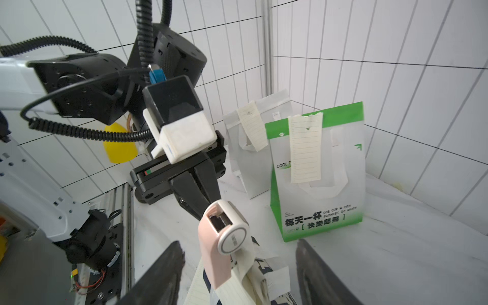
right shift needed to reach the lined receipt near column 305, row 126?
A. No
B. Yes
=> B. Yes
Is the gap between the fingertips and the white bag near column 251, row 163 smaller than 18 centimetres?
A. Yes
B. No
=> B. No
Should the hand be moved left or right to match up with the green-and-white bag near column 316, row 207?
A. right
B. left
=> A. right
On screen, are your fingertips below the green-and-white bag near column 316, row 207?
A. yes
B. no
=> A. yes
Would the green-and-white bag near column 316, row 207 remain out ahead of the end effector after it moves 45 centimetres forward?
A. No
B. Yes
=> A. No
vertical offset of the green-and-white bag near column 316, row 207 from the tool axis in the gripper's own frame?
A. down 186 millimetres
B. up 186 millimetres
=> A. down 186 millimetres
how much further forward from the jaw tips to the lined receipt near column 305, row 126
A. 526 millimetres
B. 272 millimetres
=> B. 272 millimetres
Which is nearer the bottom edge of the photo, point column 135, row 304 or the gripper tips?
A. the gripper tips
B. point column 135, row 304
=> B. point column 135, row 304
